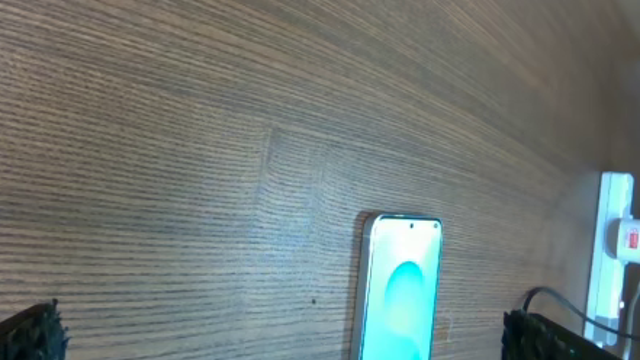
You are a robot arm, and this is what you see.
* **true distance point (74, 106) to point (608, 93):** 25 inches
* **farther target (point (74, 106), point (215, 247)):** Point (215, 247)
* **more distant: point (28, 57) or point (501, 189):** Point (501, 189)
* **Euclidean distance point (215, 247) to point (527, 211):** 13 inches
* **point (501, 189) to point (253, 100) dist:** 10 inches
